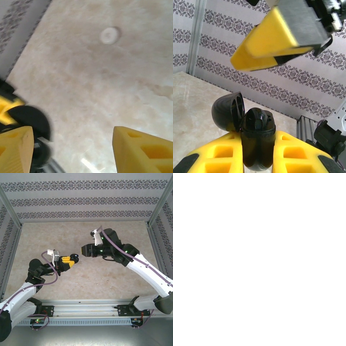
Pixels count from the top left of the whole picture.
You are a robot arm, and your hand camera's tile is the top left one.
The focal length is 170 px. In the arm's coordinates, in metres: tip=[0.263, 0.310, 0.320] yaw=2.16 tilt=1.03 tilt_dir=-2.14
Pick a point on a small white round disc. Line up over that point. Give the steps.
Small white round disc: at (109, 35)
Where the gripper would land: (163, 147)
Error right in the picture ≈ -0.068 m
Error up in the picture ≈ 0.270 m
Picture right, in the arm's axes = (cos(yaw), sin(yaw)) = (cos(2.16), sin(2.16)) = (-0.556, 0.831)
Picture up, in the arm's axes = (-sin(yaw), cos(yaw)) = (-0.831, -0.556)
Move = error right · picture right + error up · picture up = -0.068 · (-0.556, 0.831) + 0.270 · (-0.831, -0.556) = (-0.187, -0.207) m
Target = tip + move = (0.263, 0.310) + (-0.187, -0.207) = (0.076, 0.103) m
Distance to move = √((-0.187)² + (-0.207)²) = 0.279 m
Lined up already (within 0.02 m)? 0.279 ≥ 0.02, so no
